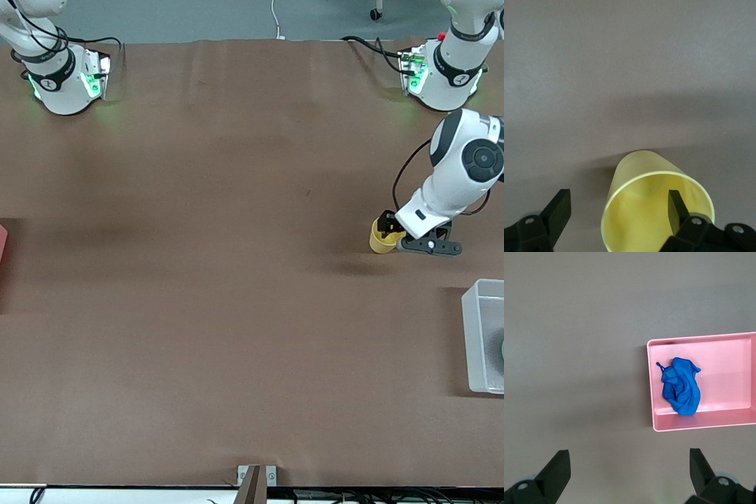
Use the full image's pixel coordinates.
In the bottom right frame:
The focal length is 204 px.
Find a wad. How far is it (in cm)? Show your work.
Position in the image: (682, 387)
Edges: (676, 357), (688, 415)
Apparent size = √((688 - 676)² + (415 - 357)²) = 59 px
True size ≈ 17.8 cm
Depth = focal length · true size / apparent size = 204 · 17.8 / 59 = 61.5 cm
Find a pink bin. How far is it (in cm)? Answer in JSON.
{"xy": [728, 369], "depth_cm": 61.2}
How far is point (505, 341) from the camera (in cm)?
60.4
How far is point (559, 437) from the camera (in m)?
0.650
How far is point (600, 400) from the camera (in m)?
0.631
